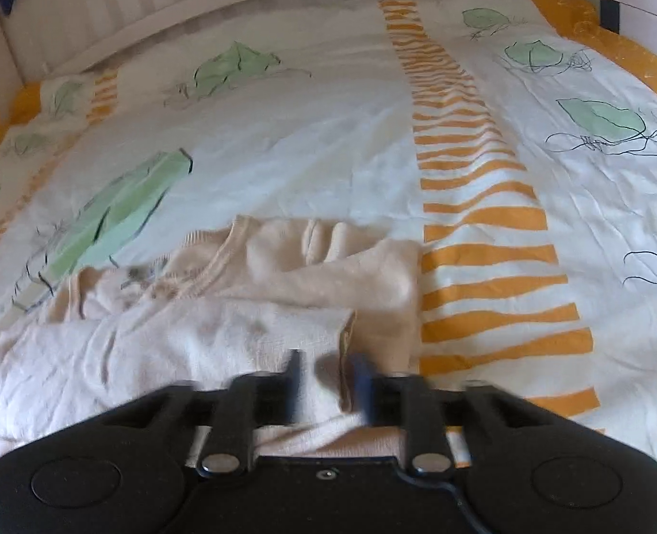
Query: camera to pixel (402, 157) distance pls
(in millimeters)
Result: That's 326 millimeters.
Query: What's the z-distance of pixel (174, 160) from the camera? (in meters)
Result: I'd say 0.428 meters.
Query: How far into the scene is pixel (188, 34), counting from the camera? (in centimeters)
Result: Approximately 76.8 centimeters.
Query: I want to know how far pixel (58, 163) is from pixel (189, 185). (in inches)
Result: Around 22.3 inches.
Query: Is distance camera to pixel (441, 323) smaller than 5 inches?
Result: No
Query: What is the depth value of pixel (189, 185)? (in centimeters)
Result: Estimated at 36.8 centimeters.
